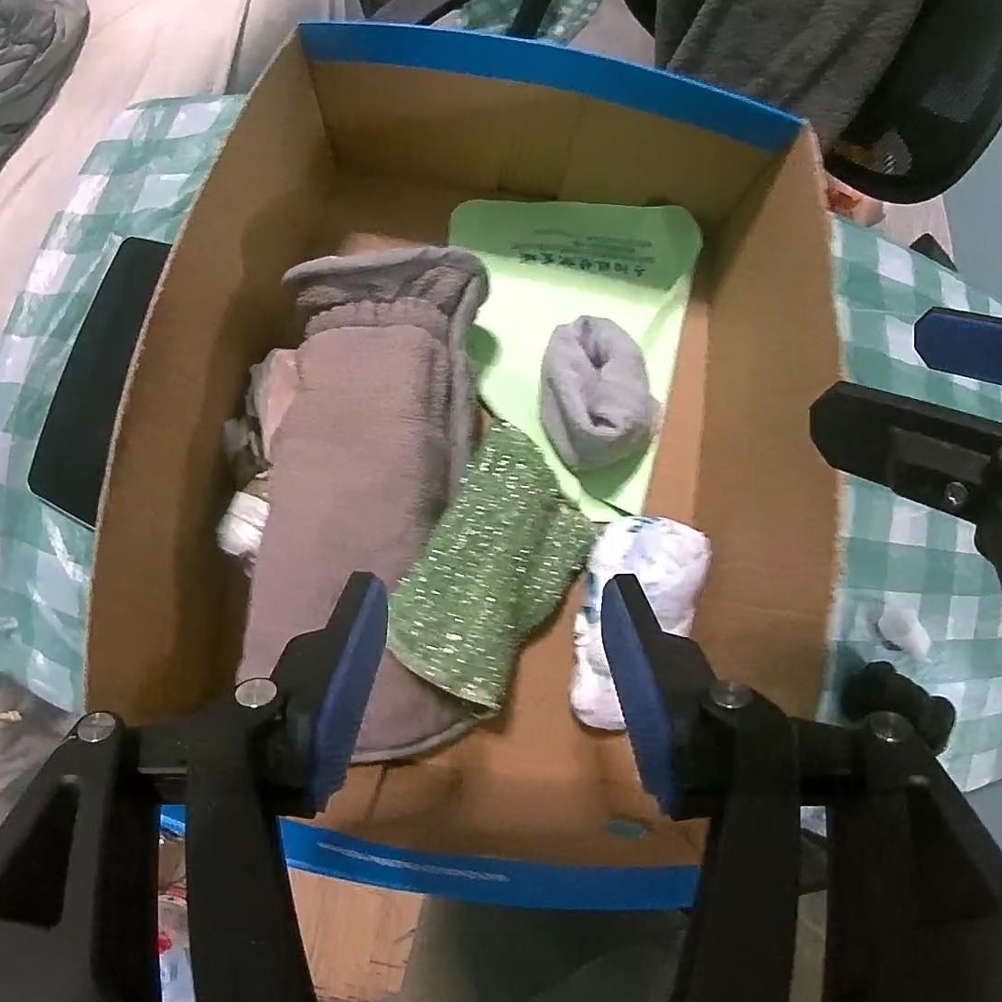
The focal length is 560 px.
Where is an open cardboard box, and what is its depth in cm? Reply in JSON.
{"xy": [759, 337], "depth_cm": 22.3}
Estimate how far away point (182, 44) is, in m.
0.596
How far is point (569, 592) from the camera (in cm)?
25.5
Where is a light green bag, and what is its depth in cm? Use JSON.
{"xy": [586, 254], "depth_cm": 28.5}
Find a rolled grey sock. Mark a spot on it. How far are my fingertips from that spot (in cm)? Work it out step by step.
Where the fingertips would meet: at (490, 587), depth ≈ 13.1 cm
Rolled grey sock: at (595, 392), depth ≈ 22.9 cm
Forward = object depth - fingertip depth = 22.9 - 13.1 = 9.8 cm
Right of the fingertips ≈ 4.3 cm
Down from the fingertips ≈ -5.5 cm
Straight-line distance = sqrt(forward^2 + right^2 + down^2) = sqrt(9.8^2 + 4.3^2 + (-5.5)^2) = 12.0 cm
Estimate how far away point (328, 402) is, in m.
0.187
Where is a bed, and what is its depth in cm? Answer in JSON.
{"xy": [146, 44], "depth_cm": 59.3}
